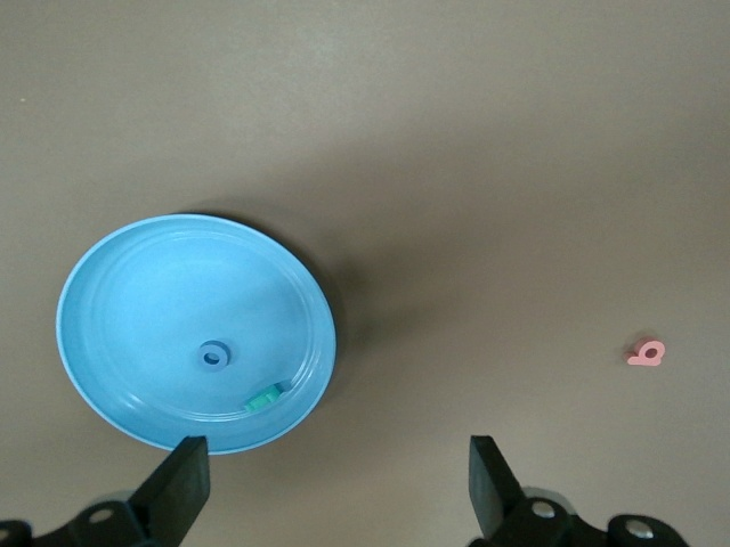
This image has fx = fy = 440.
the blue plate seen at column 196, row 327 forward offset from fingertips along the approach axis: 0.178 m
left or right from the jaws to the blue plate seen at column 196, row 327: Left
